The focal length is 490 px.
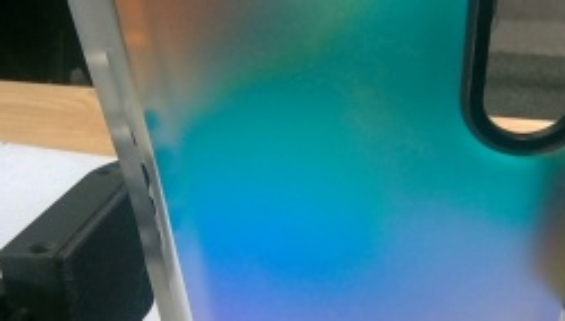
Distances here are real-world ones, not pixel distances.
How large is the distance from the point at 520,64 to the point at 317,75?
1504mm

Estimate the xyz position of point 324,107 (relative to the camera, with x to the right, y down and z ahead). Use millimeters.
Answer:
(6, -7, 66)

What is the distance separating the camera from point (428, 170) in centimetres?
6.8

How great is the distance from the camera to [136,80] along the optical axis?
6.8 centimetres

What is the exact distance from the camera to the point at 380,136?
0.07 metres

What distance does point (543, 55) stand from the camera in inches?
54.34

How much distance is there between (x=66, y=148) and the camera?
46.4 centimetres

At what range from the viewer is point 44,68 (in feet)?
4.80

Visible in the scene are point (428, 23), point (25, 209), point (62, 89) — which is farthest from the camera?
point (62, 89)

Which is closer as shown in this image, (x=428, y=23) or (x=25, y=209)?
(x=428, y=23)

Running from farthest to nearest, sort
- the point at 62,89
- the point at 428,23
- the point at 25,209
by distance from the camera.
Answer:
the point at 62,89 > the point at 25,209 > the point at 428,23

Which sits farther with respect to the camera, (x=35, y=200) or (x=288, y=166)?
(x=35, y=200)

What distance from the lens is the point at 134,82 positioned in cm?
6.8

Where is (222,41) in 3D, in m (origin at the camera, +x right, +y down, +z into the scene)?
(-0.007, -0.015, 0.064)

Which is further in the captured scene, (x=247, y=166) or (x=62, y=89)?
(x=62, y=89)

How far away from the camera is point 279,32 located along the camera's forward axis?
2.48 inches

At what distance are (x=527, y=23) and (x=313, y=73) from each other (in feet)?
5.02

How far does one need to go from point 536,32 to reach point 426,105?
5.037ft

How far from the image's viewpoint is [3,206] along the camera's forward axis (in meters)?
0.40

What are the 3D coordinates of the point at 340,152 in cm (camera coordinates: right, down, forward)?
(0.8, -0.1, 6.9)

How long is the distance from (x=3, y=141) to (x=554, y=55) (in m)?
1.39

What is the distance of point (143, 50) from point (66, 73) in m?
1.60

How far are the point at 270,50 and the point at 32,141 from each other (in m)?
0.48
